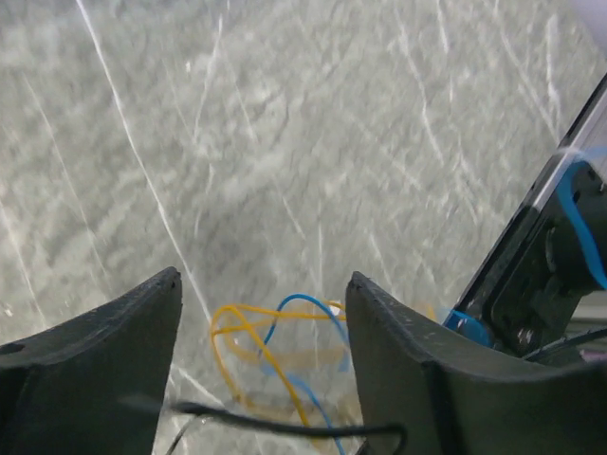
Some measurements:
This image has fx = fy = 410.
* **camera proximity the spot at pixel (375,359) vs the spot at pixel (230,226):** the spot at pixel (375,359)
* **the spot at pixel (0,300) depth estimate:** 8 in
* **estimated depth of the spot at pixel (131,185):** 9 in
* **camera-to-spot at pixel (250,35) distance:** 11 in
